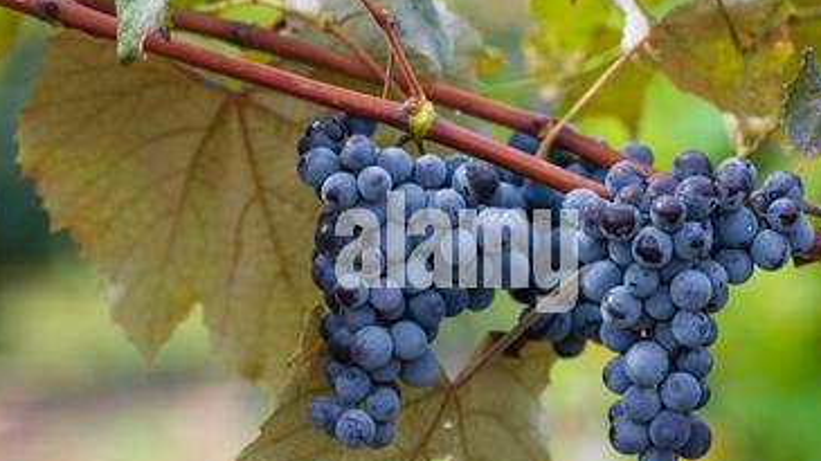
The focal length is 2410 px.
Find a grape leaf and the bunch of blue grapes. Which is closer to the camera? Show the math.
Grape leaf: at (176, 201), depth ~ 93.5 cm
Bunch of blue grapes: at (376, 304), depth ~ 77.6 cm
Comparison: 77.6 < 93.5
Closer to the camera: bunch of blue grapes
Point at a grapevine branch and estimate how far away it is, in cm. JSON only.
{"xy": [365, 75], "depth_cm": 85.6}
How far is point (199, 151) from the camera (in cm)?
93.3
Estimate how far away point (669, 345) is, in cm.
75.5
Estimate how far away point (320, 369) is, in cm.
83.2
